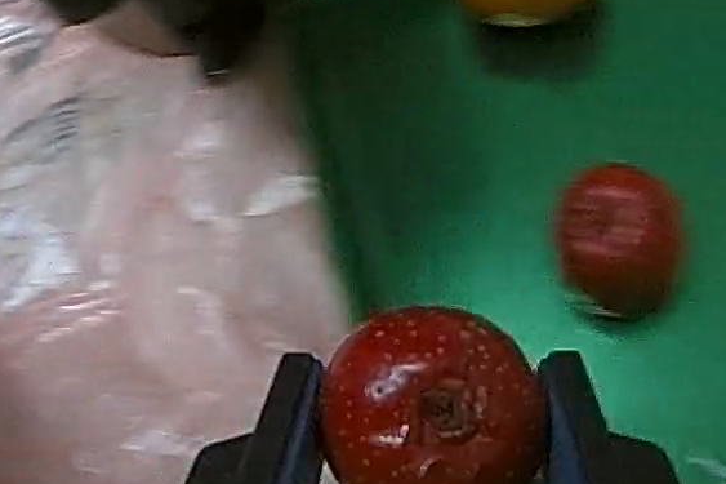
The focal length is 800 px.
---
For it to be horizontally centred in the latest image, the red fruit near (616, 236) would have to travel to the left.
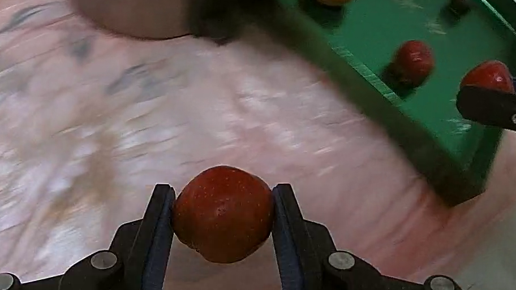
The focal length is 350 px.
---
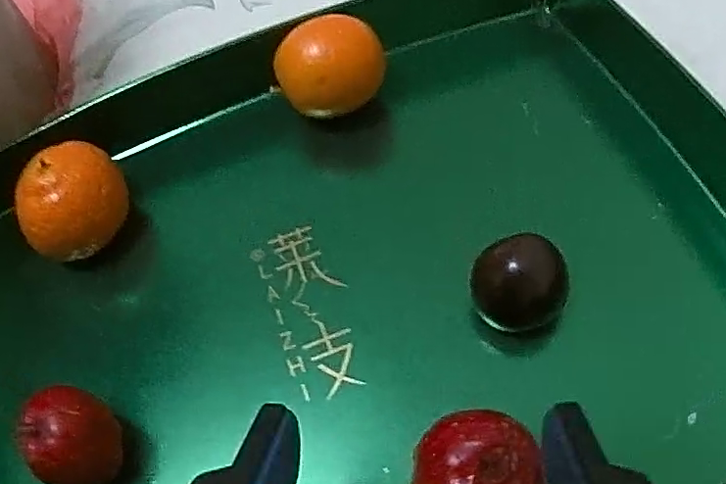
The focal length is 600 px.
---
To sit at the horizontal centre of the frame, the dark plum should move left.
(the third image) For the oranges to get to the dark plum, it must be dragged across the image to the right.
